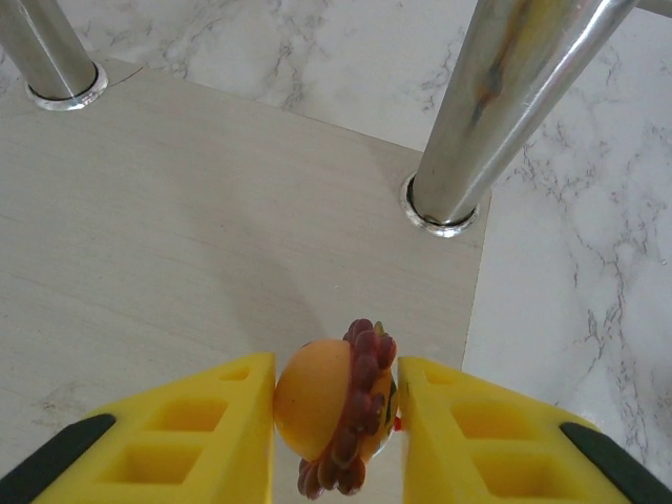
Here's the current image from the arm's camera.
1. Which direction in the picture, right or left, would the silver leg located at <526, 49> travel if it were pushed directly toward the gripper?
Left
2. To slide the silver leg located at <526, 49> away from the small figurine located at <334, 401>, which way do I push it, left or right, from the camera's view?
Right
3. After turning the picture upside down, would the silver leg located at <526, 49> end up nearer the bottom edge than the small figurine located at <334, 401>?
Yes
